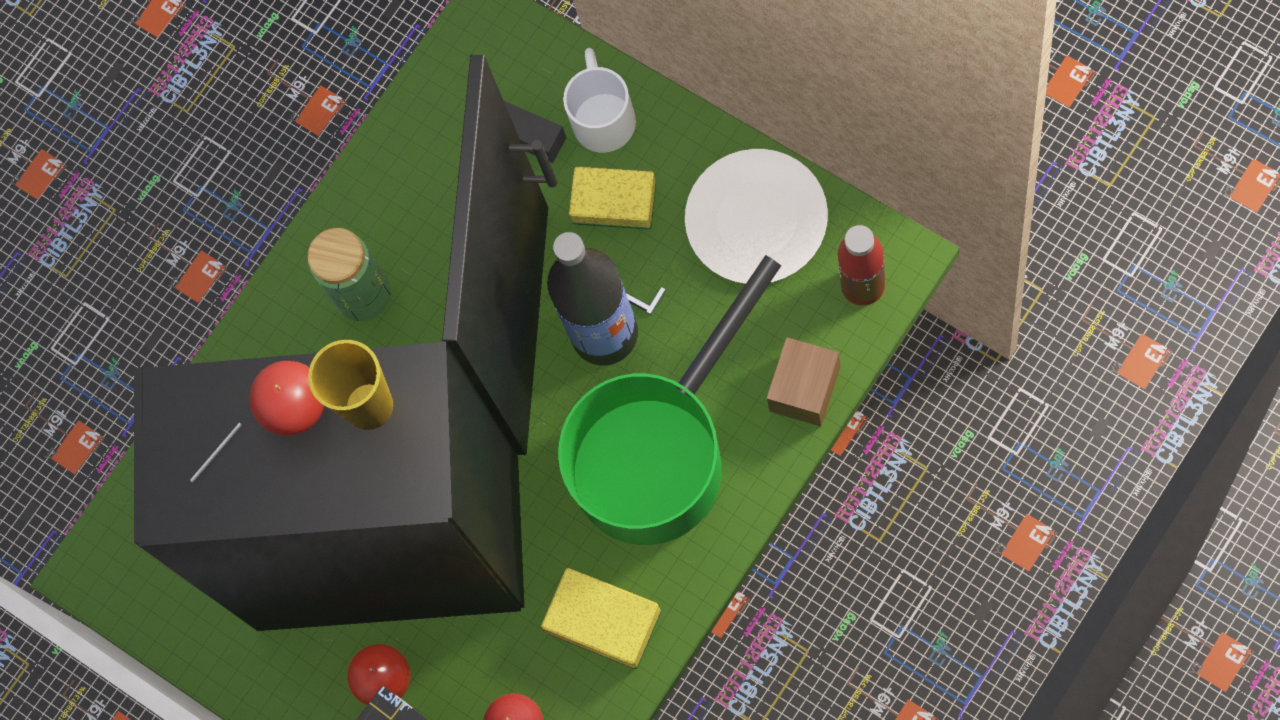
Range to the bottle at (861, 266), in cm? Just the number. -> 273
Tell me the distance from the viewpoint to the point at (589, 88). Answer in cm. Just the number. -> 292
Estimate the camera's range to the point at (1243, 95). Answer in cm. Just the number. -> 373
